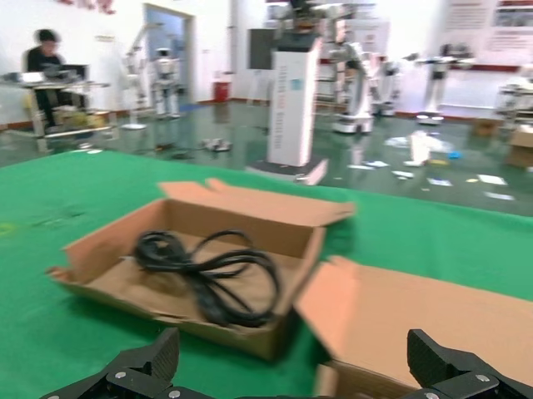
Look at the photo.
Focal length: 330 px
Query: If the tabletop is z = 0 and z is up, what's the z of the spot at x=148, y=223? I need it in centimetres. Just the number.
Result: 3.0
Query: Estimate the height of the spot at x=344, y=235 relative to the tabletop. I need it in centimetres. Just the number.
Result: 0.0
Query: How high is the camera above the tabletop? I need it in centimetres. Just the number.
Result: 24.5
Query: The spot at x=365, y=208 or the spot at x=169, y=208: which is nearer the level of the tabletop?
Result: spot at x=365, y=208
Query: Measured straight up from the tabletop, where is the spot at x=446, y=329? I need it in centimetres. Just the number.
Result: 2.3
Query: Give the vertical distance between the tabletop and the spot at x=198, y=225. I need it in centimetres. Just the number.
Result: 1.9
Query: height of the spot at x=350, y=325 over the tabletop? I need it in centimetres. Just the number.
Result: 3.8
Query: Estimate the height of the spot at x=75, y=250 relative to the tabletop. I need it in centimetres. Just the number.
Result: 4.9
